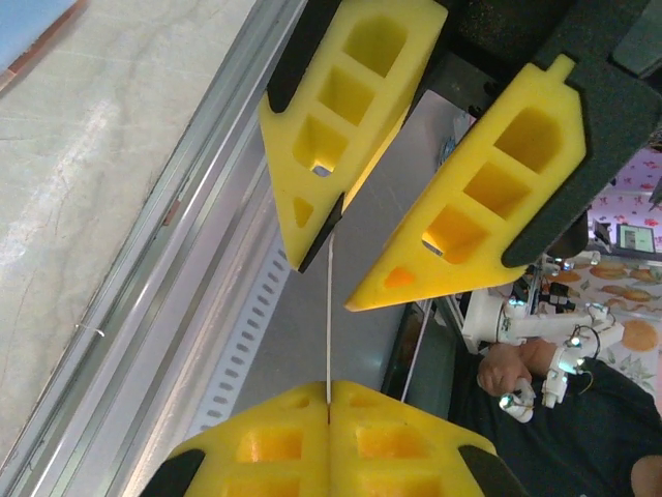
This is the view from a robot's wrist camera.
- the spot at pixel [312, 144] camera distance: 10 centimeters.
- camera depth of the spot at pixel [555, 214]: 8 centimeters.
- the spot at pixel [369, 283] depth (from camera): 9 centimeters.
- the spot at pixel [312, 144]–the spot at pixel [369, 283] distance: 4 centimeters.
- depth at the spot at pixel [579, 324]: 86 centimeters.
